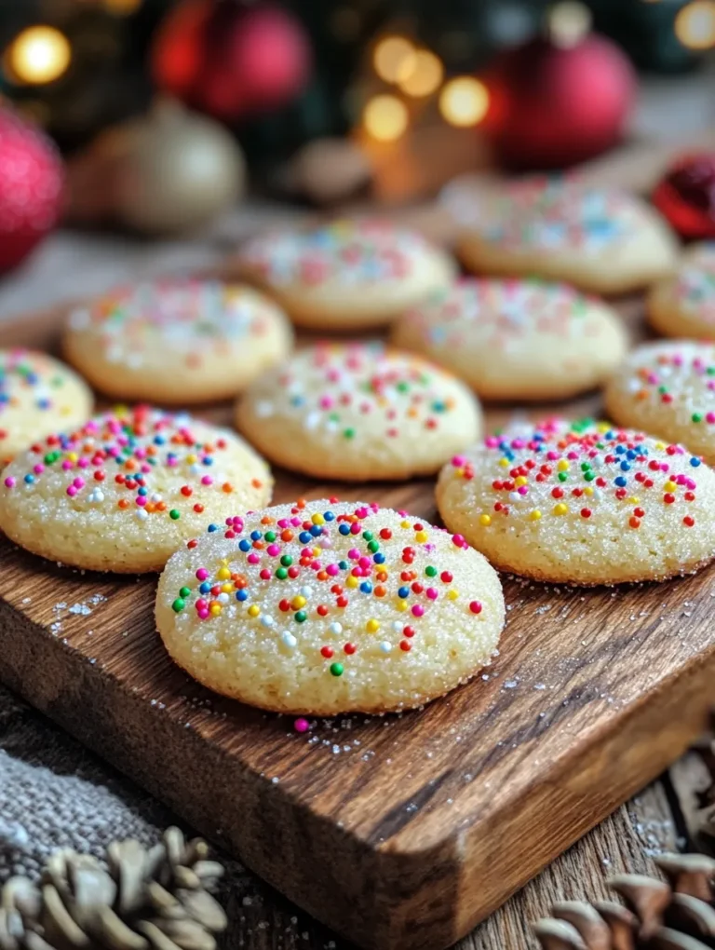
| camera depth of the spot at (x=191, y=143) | 77cm. |
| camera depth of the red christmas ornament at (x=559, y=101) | 78cm. |
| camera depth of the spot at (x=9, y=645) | 54cm. |
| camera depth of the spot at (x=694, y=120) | 86cm. |
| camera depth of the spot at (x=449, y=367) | 64cm. |
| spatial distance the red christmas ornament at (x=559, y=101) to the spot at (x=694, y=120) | 11cm. |
